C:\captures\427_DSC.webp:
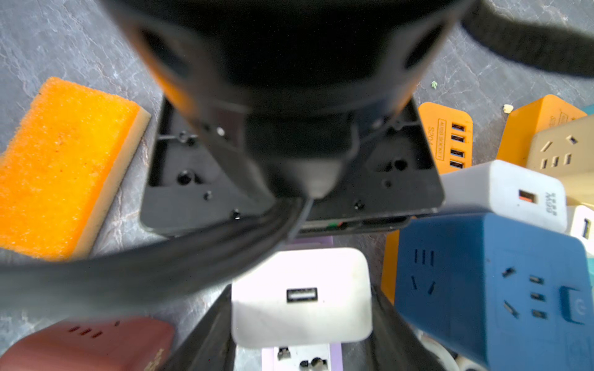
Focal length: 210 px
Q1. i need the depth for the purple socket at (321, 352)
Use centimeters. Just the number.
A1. 13.5

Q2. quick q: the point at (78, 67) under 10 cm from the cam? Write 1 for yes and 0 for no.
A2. 0

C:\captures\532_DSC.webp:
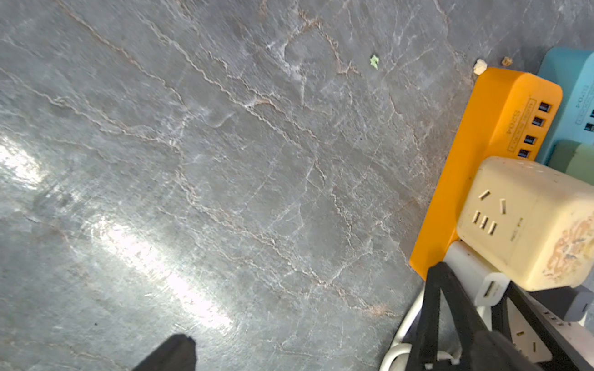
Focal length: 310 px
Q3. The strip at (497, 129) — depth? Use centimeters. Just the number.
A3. 18.6

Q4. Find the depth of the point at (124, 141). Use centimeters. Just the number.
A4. 16.7

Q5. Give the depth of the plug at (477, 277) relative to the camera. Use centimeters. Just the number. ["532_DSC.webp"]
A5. 18.8

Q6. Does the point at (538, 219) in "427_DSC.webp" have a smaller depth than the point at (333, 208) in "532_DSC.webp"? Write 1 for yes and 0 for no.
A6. 1

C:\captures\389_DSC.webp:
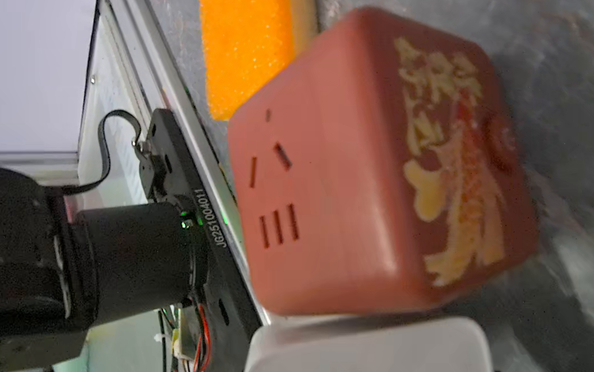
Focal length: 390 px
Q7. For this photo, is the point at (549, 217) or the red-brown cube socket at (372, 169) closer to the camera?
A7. red-brown cube socket at (372, 169)

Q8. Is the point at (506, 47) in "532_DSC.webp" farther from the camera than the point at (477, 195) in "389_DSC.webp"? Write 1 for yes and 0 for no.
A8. 1

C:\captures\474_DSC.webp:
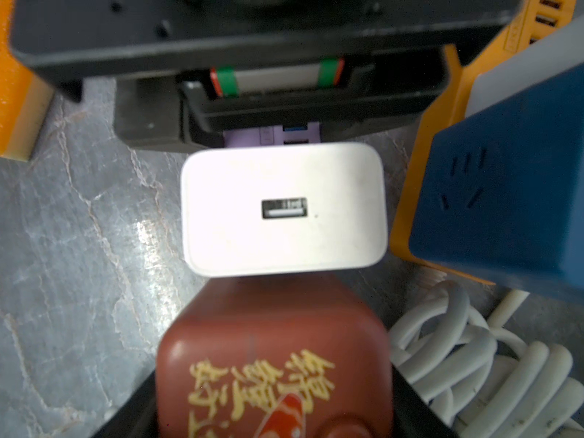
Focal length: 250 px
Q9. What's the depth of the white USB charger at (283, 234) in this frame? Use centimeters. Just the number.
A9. 6.5

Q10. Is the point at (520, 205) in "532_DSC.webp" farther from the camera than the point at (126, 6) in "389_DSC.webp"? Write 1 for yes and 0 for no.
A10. 0

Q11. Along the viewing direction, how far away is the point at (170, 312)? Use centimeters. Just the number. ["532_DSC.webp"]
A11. 21.3

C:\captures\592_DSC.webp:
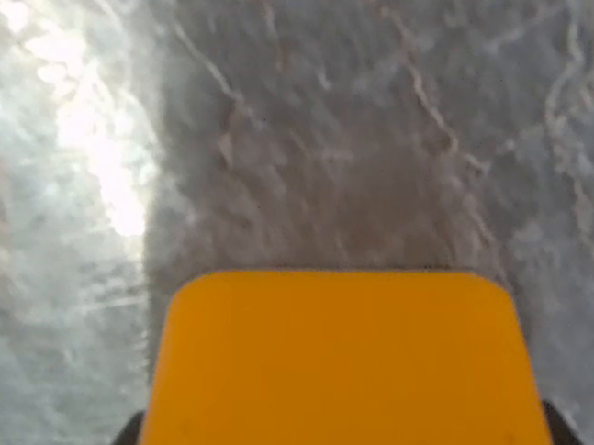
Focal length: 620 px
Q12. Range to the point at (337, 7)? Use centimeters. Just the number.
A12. 6.2

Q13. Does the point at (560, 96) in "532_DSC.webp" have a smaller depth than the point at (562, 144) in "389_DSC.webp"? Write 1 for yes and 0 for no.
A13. 0

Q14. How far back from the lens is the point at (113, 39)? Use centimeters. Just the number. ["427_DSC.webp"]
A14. 18.6

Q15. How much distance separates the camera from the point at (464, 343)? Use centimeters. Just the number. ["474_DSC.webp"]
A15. 11.4

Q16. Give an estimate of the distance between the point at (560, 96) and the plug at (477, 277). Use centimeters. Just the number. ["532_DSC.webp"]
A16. 12.8

